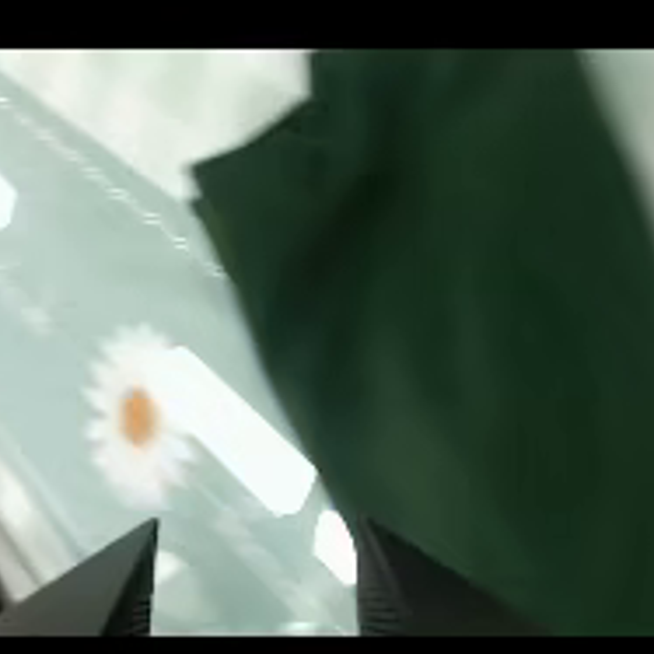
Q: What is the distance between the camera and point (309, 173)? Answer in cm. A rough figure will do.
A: approx. 35 centimeters
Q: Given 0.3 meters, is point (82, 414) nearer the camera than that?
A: nope
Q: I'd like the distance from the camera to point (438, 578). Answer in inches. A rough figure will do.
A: approx. 6 inches
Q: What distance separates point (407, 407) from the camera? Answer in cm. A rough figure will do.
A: approx. 34 centimeters
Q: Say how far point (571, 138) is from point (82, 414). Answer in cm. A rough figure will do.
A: approx. 37 centimeters
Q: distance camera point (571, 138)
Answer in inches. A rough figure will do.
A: approx. 11 inches
